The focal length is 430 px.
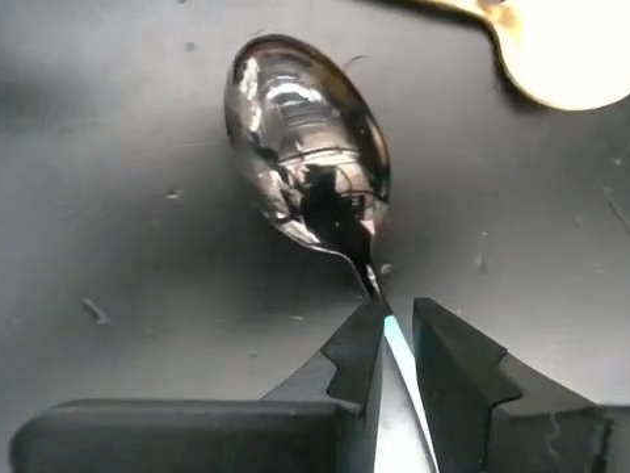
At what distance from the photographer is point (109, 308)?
0.369 ft

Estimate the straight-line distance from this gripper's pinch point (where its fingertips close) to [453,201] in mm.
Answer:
36

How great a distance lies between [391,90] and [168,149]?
2.26 inches

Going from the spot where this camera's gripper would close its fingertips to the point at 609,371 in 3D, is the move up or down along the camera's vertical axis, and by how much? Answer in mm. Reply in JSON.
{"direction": "down", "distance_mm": 26}

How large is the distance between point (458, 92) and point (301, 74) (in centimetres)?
4.3

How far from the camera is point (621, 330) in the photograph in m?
0.133

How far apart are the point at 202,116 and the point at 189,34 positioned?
0.018 metres

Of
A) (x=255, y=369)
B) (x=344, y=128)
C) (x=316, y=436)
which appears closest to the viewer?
(x=316, y=436)

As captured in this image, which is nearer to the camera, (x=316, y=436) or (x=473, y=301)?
(x=316, y=436)

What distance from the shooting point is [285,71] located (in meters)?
0.099

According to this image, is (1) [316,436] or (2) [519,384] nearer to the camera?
(1) [316,436]

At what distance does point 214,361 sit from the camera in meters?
0.118

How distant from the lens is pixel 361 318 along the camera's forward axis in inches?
3.54

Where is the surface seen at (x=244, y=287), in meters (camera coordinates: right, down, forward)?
(-0.018, 0.013, 0.115)

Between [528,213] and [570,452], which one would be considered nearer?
[570,452]

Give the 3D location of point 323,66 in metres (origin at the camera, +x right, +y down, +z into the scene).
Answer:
(0.002, -0.040, 0.100)

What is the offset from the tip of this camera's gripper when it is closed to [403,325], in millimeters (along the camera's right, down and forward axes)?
(5, 5, 13)

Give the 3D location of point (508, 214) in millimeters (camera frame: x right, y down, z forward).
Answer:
(57, -6, 120)

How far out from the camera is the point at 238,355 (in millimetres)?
119

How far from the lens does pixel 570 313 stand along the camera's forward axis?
129 millimetres

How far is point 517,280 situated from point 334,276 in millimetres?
57

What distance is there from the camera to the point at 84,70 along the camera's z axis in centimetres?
10.1

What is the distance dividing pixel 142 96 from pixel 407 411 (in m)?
0.113

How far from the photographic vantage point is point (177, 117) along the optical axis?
105mm

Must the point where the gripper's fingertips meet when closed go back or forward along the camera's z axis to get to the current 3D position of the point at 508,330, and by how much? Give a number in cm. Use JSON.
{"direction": "forward", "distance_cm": 2.0}

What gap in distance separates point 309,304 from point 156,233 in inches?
1.70

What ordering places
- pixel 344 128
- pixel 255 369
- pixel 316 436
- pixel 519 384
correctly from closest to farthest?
pixel 316 436
pixel 519 384
pixel 344 128
pixel 255 369
